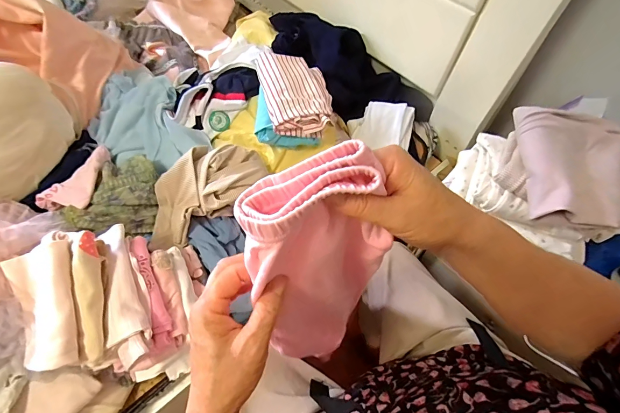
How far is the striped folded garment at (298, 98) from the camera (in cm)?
74.2
